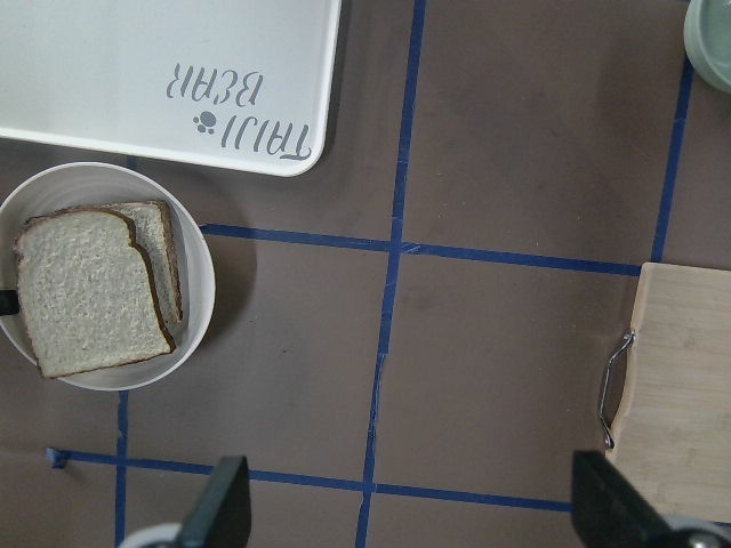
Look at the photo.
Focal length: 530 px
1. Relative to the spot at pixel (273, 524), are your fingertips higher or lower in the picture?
Higher.
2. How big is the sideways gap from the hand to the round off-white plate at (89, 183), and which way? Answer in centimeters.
Left 24.9 cm.
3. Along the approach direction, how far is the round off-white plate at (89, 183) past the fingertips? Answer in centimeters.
30.3 cm.
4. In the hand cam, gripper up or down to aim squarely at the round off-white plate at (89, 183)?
Up.
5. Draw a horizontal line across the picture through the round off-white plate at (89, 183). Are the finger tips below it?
Yes.
